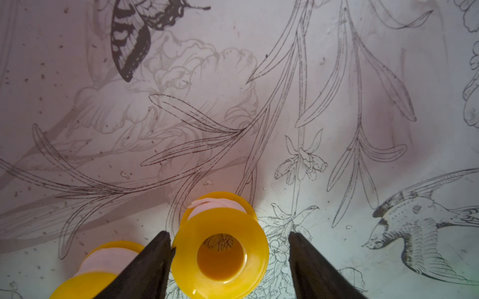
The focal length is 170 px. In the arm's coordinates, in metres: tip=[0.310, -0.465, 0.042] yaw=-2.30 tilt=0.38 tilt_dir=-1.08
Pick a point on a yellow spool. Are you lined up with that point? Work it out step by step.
Yellow spool: at (212, 274)
Where the gripper would land: (232, 241)
Gap right in the picture: about -0.012 m
Gap up in the picture: about -0.018 m
Picture right, in the arm's axes = (cos(yaw), sin(yaw)) = (cos(-2.30), sin(-2.30)) = (-0.666, -0.746)
Picture up, in the arm's axes = (-sin(yaw), cos(yaw)) = (0.746, -0.666)
Move = gap right * picture right + gap up * picture up = -0.012 * (-0.666, -0.746) + (-0.018) * (0.746, -0.666) = (-0.005, 0.021) m
Target = tip + move = (0.310, -0.465) + (-0.005, 0.021) = (0.305, -0.444) m
Length of the move = sqrt((-0.005)^2 + 0.021^2) = 0.022 m
Lined up (within 0.02 m)? 0.022 >= 0.02, so no
